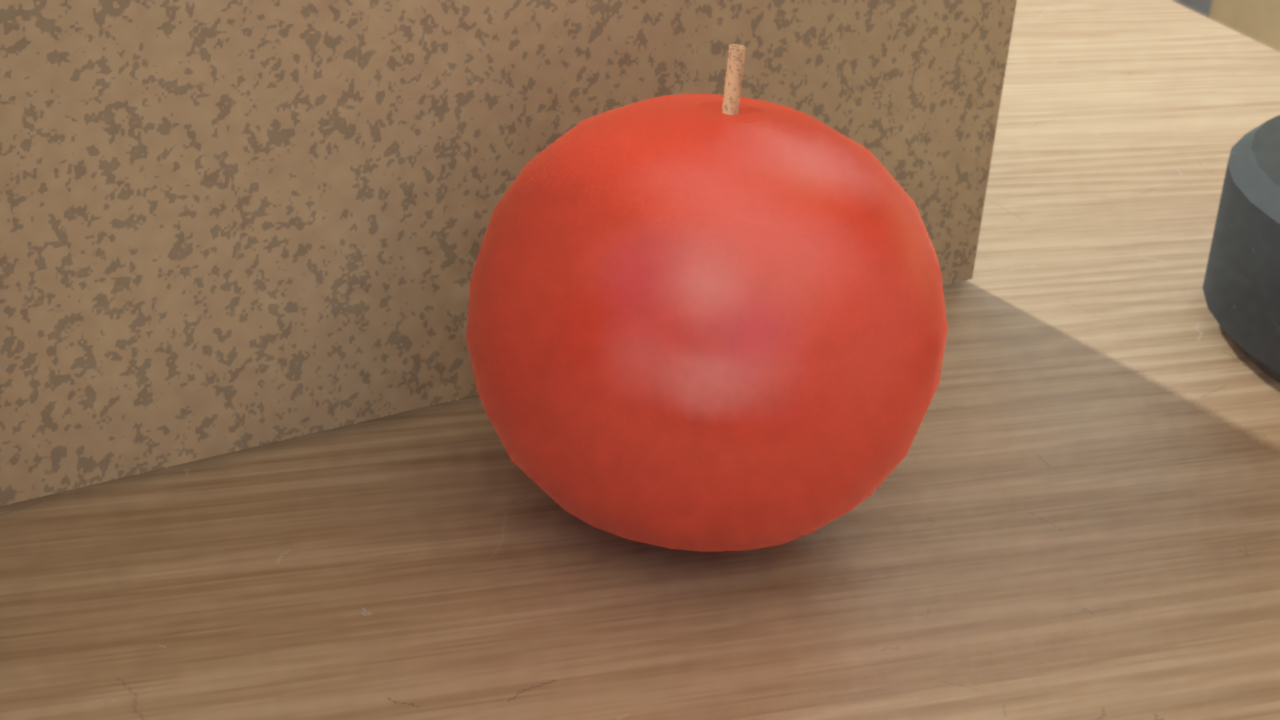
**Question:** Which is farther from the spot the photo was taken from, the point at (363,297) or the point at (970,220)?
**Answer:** In terms of distance to the camera, between the point at (363,297) and the point at (970,220) the larger belongs to the point at (970,220).

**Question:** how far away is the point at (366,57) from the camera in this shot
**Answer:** The point at (366,57) appears at a camera distance of 15.0 inches.

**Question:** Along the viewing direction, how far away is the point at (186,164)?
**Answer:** The depth at the point at (186,164) is 14.4 inches.

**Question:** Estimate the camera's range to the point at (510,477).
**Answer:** Measured from the camera, the point at (510,477) is 15.6 inches away.

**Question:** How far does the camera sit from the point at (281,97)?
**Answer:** The range from the camera to the point at (281,97) is 14.7 inches.

